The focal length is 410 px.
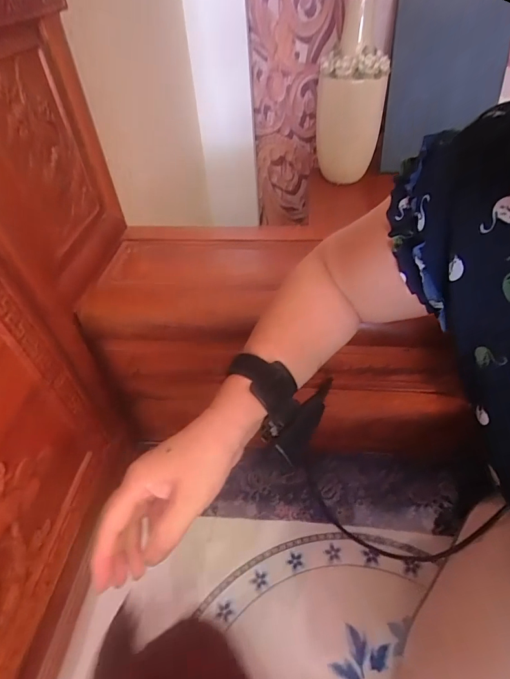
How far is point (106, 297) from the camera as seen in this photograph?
1.593 feet

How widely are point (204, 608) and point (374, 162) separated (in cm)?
120.6

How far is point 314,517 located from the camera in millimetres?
523

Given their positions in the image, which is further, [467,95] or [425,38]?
[467,95]

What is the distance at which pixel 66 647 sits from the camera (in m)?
0.41

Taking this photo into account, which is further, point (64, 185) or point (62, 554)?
point (64, 185)

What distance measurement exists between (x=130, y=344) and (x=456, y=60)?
4.651 ft

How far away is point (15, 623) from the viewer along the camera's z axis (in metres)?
0.34

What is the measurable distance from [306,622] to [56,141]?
0.57 metres

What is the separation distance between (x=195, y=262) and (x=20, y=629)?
1.286 feet

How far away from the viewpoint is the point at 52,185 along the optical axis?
43.3cm

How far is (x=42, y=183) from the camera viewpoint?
1.369 feet

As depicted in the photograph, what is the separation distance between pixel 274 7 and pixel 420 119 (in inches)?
21.74

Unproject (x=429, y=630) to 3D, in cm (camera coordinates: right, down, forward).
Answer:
(14.7, 24.5, 34.4)

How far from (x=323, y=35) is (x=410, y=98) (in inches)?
13.31

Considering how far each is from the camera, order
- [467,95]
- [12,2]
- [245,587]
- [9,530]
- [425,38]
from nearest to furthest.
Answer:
[9,530] → [12,2] → [245,587] → [425,38] → [467,95]

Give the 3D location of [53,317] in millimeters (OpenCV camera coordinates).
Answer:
(-191, -20, 399)

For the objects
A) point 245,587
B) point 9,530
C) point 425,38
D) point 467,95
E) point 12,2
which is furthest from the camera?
point 467,95

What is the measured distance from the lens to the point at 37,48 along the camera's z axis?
0.40m

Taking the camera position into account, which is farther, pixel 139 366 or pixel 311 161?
pixel 311 161

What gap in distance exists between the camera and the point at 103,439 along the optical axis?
0.47 meters

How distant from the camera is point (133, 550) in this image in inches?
12.48

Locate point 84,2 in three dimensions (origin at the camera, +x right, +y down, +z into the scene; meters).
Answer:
(-0.248, -0.490, 0.610)
